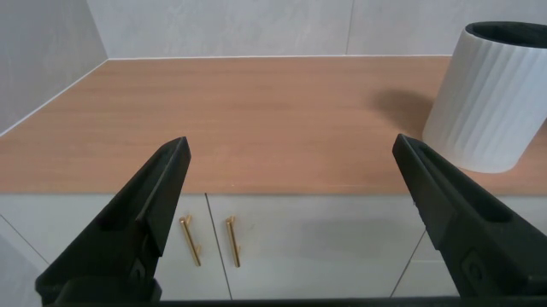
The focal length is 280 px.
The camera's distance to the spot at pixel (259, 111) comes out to 61.1 centimeters.
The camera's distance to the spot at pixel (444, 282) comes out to 64.4 centimeters.
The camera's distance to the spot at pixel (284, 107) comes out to 62.1 centimeters.
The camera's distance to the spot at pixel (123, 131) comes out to 55.2 centimeters.
